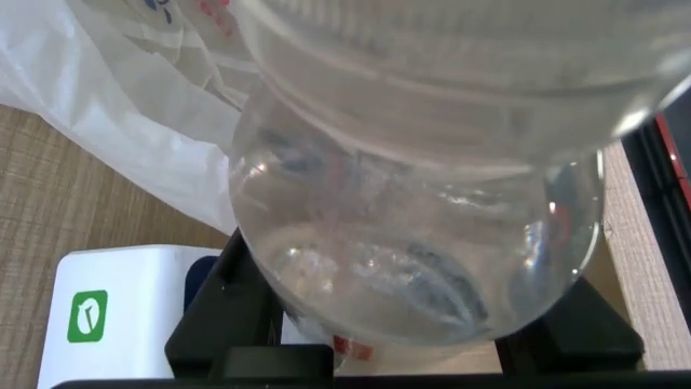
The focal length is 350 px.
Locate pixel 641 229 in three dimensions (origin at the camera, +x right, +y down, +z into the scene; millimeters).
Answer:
(228, 28, 266)

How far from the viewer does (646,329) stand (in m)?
0.25

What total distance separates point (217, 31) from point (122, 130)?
7.04 inches

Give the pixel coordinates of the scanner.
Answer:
[108, 313]

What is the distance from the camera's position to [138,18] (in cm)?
21.0

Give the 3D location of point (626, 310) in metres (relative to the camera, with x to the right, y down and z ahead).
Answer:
(0.208, 0.087, 0.256)

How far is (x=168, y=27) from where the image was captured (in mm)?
229

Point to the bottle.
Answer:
(422, 216)

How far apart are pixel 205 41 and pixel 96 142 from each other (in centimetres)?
16.3

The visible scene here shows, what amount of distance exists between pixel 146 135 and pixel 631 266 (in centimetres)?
32.9

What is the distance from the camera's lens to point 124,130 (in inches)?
4.95

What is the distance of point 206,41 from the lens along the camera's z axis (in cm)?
25.7

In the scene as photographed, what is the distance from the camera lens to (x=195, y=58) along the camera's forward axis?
0.24 metres

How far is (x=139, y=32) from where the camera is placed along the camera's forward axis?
208 millimetres

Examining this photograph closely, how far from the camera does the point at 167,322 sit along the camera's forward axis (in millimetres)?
123

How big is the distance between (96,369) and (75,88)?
0.10 m
